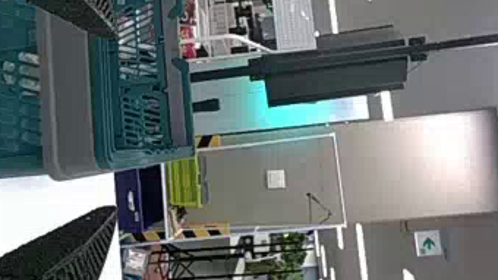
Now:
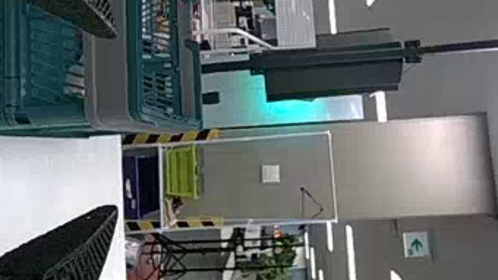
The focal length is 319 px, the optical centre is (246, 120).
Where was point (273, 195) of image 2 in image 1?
[279, 201]
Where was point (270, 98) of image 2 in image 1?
[272, 104]
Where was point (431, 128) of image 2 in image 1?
[440, 125]
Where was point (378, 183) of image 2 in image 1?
[387, 185]
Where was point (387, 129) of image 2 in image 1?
[394, 128]
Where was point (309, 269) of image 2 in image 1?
[320, 267]
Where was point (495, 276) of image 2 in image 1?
out of view
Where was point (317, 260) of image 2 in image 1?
[328, 258]
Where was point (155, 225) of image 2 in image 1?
[161, 235]
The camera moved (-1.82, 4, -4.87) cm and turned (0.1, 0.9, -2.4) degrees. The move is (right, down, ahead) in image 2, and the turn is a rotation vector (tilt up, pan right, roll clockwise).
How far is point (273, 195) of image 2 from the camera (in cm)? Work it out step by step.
In image 1: (279, 201)
Lens distortion: small
Without the rotation = (279, 201) rotated by (-0.1, -0.9, 2.4) degrees = (271, 203)
Shift in y = 203 - 195 = 8 px, too small to triangulate
Depth: about 230.7 cm
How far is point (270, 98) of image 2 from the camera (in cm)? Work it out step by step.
In image 1: (272, 104)
Lens distortion: small
Without the rotation = (272, 104) rotated by (-0.1, -0.9, 2.4) degrees = (268, 106)
Shift in y = 106 - 98 = 8 px, too small to triangulate
Depth: about 174.9 cm
